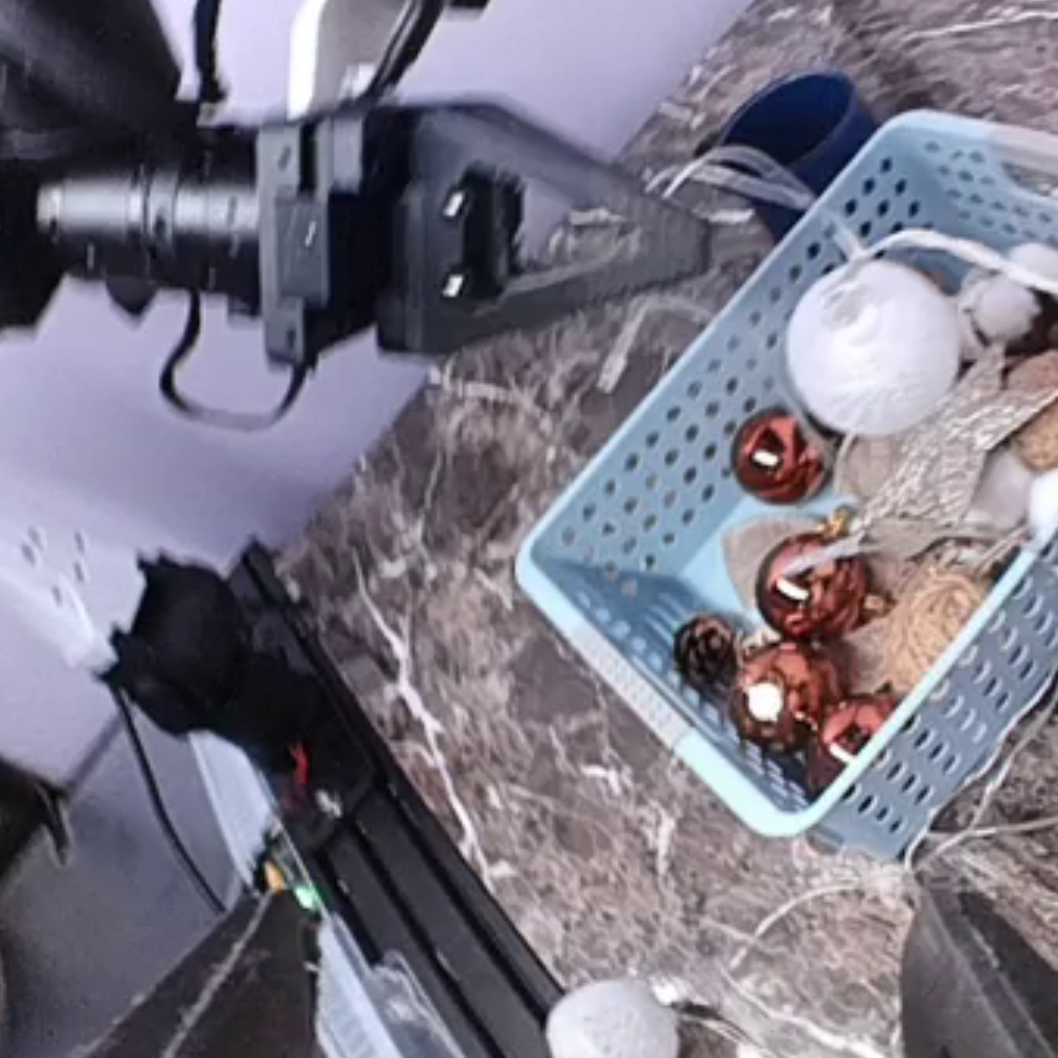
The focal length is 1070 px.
With only rightward moves allowed in the camera's view, which of the smaller white ball at (610,1031) or the white woven ball at (872,338) should be moved to close the gap between them?
Answer:
The smaller white ball
Suppose the frame gets spun around a half turn. Would the white woven ball at (872,338) then be to the right or left of the smaller white ball at (610,1031)?
Answer:
Left
